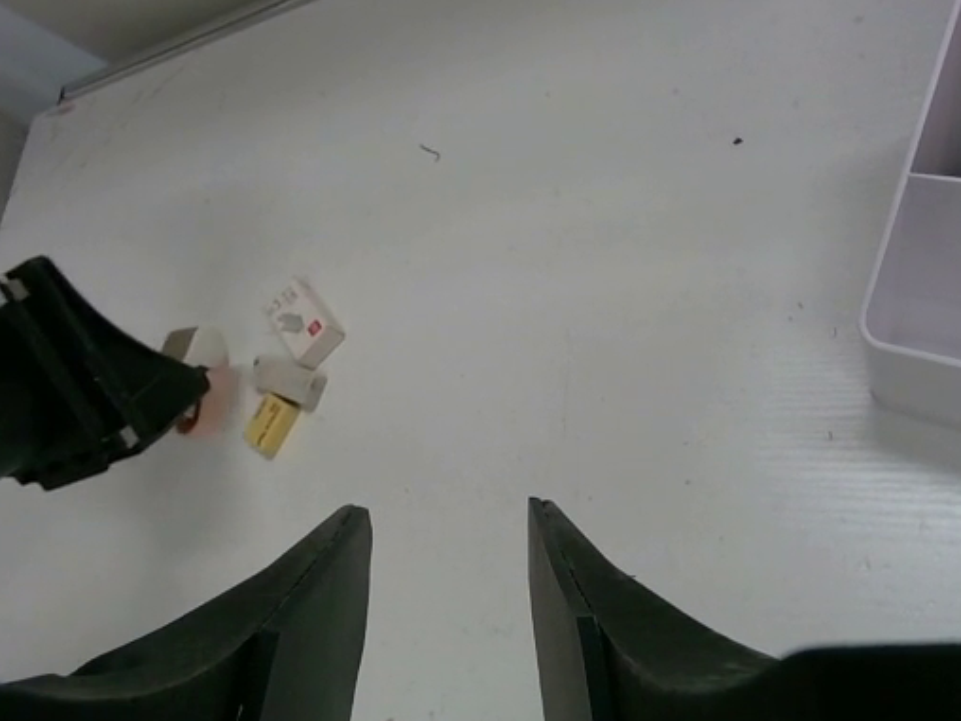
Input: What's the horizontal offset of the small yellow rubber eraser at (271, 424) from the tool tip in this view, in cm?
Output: left 11.4
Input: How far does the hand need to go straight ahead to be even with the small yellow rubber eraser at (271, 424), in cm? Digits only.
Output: 20.2
